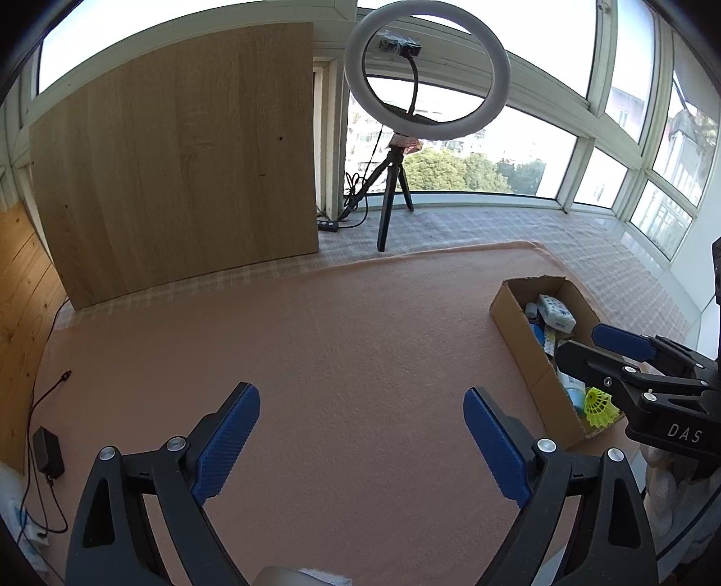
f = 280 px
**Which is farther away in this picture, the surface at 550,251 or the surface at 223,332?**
surface at 550,251

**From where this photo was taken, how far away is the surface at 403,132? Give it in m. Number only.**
0.393

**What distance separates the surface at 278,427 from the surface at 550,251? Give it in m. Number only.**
0.736

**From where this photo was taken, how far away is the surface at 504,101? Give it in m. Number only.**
0.315

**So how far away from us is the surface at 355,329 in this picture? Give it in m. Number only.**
0.393

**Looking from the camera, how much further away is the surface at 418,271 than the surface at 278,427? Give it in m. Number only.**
0.212

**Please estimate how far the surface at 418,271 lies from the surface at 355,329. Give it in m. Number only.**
0.175

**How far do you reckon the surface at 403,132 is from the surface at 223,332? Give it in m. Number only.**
0.422

